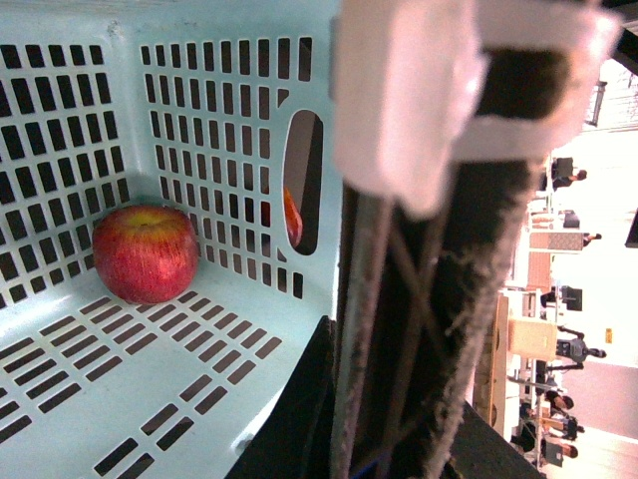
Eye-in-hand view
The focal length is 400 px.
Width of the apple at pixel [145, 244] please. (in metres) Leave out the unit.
0.074
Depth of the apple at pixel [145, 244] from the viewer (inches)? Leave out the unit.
11.4
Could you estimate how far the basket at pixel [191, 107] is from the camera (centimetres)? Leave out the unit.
28.1
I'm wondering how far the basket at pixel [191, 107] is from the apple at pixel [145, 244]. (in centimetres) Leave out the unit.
10.4
